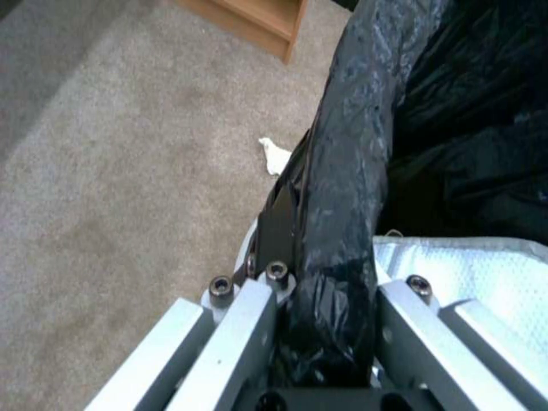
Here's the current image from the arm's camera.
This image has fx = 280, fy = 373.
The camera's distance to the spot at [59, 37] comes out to 628 mm.
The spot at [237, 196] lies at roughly 612 mm from the camera.
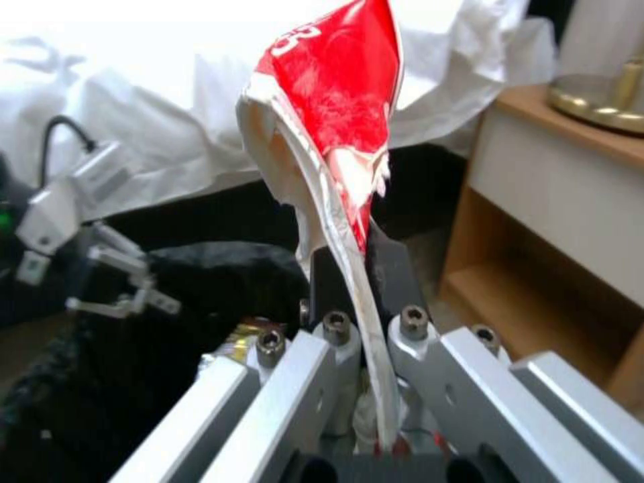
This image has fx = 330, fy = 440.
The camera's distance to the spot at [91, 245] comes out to 243 mm.
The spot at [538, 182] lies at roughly 630 mm from the camera.
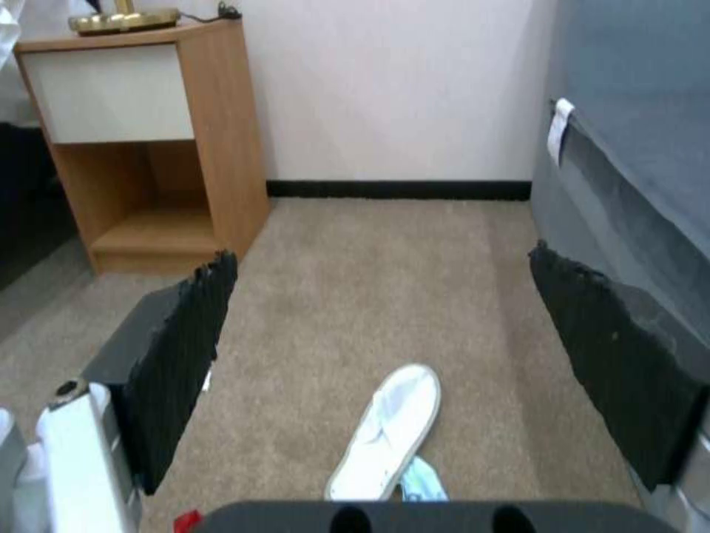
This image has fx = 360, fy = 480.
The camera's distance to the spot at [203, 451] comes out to 593 mm.
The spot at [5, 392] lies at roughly 707 mm from the camera.
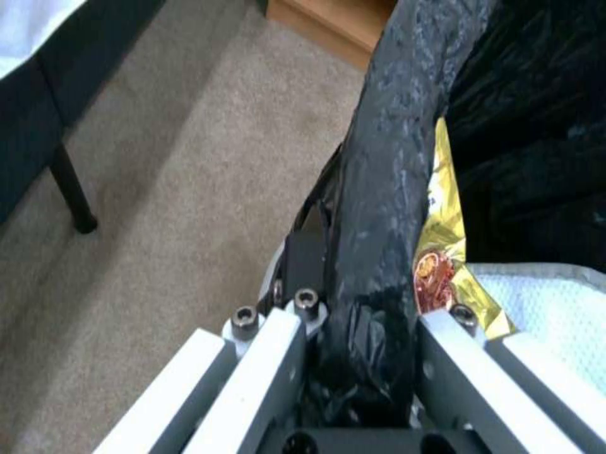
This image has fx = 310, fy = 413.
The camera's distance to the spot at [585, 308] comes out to 198 mm.
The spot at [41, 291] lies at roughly 456 mm from the camera.
